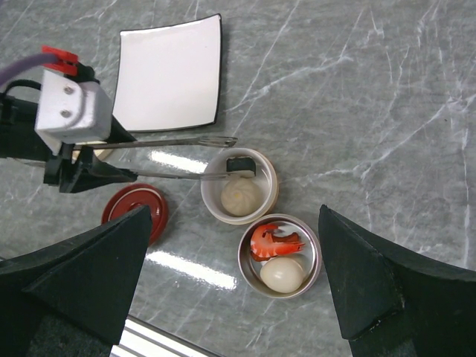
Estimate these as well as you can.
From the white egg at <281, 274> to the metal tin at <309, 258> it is 2.1 inches.
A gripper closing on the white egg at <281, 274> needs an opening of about 2.0 inches.
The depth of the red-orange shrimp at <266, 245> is 16.2 inches.
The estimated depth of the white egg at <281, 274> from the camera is 15.8 inches.
